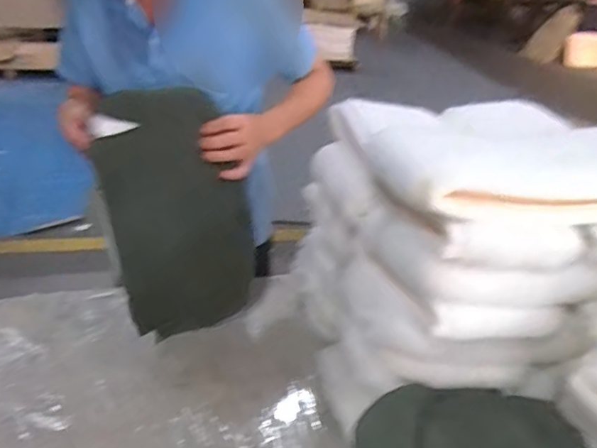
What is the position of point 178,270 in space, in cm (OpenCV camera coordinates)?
(-21.3, 8.3, 95.4)

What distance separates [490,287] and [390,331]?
0.137 m

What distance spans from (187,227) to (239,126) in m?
0.195

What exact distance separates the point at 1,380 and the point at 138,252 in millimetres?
308

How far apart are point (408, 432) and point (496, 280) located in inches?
8.33

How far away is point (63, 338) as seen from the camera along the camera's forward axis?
3.282 feet

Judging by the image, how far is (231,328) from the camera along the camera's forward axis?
1.035 meters

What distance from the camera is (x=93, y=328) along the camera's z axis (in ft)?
3.404

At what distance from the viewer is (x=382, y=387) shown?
77.9 cm

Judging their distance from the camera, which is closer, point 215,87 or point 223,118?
point 223,118

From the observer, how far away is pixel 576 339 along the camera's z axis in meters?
0.733

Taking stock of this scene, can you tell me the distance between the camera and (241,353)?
38.41 inches

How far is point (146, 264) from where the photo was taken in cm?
92.6

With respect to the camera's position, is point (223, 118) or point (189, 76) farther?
point (189, 76)

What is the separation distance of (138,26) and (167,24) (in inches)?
3.64

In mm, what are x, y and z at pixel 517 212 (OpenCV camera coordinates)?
(266, -14, 653)

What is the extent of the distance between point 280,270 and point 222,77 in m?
0.456

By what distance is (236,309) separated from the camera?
1026 millimetres

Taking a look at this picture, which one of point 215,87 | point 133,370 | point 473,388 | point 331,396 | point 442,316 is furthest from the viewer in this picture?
point 215,87

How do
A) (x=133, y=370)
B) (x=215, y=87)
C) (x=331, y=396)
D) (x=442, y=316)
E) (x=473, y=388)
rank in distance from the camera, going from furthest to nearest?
(x=215, y=87)
(x=133, y=370)
(x=331, y=396)
(x=473, y=388)
(x=442, y=316)

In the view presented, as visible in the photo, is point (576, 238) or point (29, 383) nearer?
point (576, 238)

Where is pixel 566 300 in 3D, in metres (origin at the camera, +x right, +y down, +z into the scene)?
(0.332, 0.095, 0.668)

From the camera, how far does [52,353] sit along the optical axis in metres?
0.958
